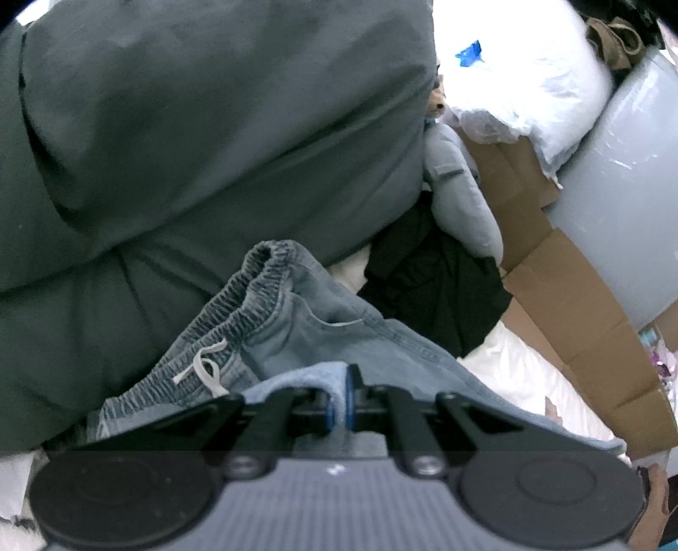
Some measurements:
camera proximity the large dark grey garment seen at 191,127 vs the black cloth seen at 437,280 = large dark grey garment
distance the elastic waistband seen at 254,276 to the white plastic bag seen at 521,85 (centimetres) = 64.4
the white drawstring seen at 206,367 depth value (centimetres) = 29.6
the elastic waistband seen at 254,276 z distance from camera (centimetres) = 32.9
